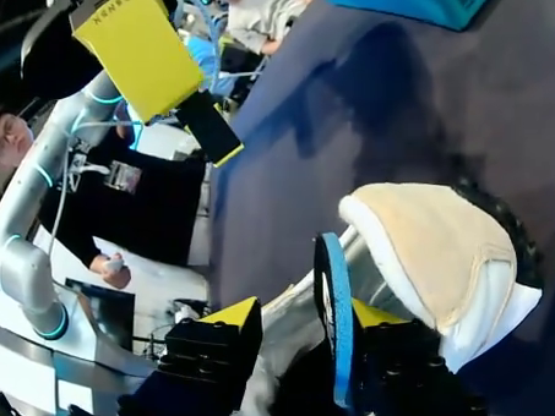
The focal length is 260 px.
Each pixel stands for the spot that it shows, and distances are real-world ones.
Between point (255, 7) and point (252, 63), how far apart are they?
122.8 cm

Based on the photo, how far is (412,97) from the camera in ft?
0.660

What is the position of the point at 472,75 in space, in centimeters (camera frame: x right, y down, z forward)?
(15.5, -10.9, 14.4)

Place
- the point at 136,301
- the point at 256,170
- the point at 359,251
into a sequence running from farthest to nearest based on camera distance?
the point at 136,301, the point at 256,170, the point at 359,251

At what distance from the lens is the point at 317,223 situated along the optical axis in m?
0.283

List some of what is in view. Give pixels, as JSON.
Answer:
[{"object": "blue-edged tongue", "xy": [333, 322]}]

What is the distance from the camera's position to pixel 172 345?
7.8 cm

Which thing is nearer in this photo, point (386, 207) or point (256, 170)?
point (386, 207)

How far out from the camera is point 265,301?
0.341 meters

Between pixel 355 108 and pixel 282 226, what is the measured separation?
18.1 cm

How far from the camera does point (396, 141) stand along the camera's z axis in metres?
0.210

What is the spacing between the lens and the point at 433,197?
0.070 m

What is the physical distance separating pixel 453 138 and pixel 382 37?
0.192 metres

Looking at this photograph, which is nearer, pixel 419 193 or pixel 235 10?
pixel 419 193

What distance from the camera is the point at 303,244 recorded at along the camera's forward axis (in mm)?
297

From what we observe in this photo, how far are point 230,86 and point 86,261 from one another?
272.9 centimetres

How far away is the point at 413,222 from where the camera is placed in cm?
6.3

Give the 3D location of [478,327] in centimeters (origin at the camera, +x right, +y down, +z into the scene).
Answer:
(6.3, 3.9, 5.8)
